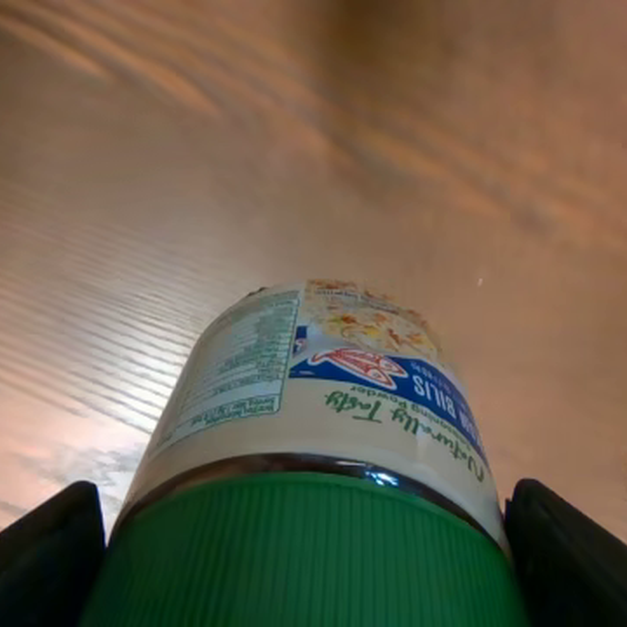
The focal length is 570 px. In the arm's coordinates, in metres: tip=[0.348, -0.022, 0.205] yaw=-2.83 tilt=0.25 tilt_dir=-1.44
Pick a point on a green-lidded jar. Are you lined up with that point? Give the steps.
Green-lidded jar: at (309, 516)
Spot straight below the gripper: (271, 289)
Error right in the image ≈ 0.002 m
Error up in the image ≈ 0.015 m, ignoring height (the point only appears below the landing spot because of the viewpoint)
Image right, in the arm's axes = (cos(yaw), sin(yaw)) = (cos(-2.83), sin(-2.83)) = (-0.952, -0.307)
Image up, in the arm's axes = (-sin(yaw), cos(yaw)) = (0.307, -0.952)
Move = error right × image right + error up × image up = 0.002 × (-0.952, -0.307) + 0.015 × (0.307, -0.952) = (0.003, -0.015) m
New position = tip + move = (0.348, -0.022) + (0.003, -0.015) = (0.351, -0.037) m
Distance to move = √(0.003² + (-0.015)²) = 0.015 m
Lined up (within 0.02 m)? 0.015 < 0.02, so yes
